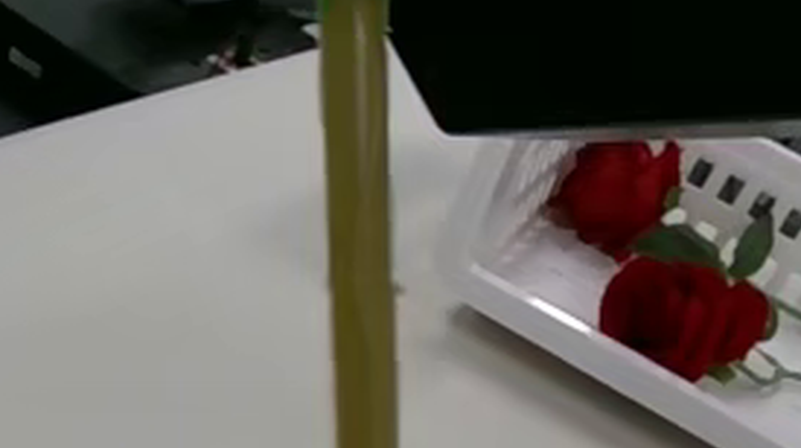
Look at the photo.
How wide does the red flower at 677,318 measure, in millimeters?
Maybe 61 millimeters.
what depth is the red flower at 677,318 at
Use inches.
That's 25.1 inches.
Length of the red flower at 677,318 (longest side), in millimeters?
Around 88 millimeters, longest side.
